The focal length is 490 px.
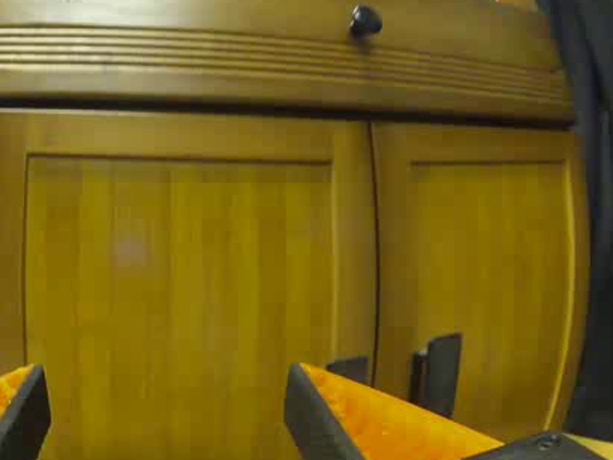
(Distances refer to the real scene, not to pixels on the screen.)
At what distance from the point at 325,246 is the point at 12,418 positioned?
25.2 cm

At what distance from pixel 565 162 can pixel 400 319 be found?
276 mm

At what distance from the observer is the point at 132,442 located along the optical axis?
0.274m

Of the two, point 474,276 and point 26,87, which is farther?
point 474,276

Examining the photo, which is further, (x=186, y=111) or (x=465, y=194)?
(x=465, y=194)

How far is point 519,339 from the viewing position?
0.417m

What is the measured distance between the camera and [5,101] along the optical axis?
24.6 centimetres

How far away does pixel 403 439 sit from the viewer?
11.1 cm

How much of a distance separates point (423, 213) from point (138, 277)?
22.0 centimetres

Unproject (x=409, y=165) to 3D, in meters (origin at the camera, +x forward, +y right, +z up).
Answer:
(0.369, 0.083, 0.054)

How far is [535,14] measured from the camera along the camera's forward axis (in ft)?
1.561

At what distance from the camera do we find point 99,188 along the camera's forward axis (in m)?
0.269

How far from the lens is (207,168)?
0.983 ft

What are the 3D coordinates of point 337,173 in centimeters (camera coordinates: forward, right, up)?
(34.1, 2.3, 4.5)

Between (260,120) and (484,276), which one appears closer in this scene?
(260,120)

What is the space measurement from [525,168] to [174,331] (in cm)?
35.4

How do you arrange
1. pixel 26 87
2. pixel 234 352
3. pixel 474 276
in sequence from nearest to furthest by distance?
pixel 26 87 → pixel 234 352 → pixel 474 276

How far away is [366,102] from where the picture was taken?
350 mm

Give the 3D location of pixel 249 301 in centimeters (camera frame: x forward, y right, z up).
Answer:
(31.0, -3.5, -5.4)

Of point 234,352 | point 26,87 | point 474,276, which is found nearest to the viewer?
point 26,87

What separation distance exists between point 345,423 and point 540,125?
17.29 inches

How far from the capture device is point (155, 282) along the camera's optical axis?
0.928ft

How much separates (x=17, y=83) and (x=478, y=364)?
0.438 metres
